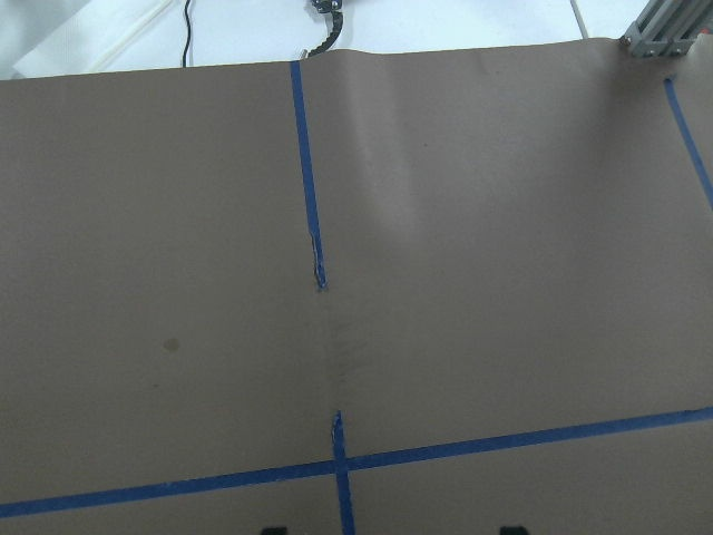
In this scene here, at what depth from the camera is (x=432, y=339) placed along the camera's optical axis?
45.4cm

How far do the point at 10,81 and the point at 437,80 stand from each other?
0.438 metres

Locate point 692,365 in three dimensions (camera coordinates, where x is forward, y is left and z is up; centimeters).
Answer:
(45.6, -29.6, -8.3)

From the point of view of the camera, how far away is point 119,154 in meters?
0.503

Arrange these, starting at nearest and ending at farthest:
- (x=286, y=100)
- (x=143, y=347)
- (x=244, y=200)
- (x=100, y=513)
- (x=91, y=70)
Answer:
(x=100, y=513) → (x=143, y=347) → (x=244, y=200) → (x=286, y=100) → (x=91, y=70)

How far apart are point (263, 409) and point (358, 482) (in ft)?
0.315

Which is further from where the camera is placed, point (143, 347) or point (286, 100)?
point (286, 100)

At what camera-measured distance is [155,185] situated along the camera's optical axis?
0.493 meters

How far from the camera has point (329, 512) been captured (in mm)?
404

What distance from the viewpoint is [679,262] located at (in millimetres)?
489

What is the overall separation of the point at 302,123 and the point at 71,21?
0.393 m

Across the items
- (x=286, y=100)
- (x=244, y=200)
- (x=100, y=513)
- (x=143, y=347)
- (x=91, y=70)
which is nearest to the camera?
(x=100, y=513)

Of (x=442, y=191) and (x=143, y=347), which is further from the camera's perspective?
(x=442, y=191)

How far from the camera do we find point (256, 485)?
408 mm

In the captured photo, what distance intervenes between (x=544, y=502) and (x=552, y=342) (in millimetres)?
131

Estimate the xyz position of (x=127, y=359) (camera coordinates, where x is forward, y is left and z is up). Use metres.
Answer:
(0.436, 0.193, -0.075)

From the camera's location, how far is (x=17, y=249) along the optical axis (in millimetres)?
465

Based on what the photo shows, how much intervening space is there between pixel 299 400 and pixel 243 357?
0.198ft

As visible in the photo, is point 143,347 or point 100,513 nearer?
point 100,513

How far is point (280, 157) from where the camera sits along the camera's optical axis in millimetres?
509

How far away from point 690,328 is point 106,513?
516mm

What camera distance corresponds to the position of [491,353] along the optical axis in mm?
452

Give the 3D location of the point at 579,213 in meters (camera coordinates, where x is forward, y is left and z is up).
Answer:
(0.503, -0.216, 0.055)
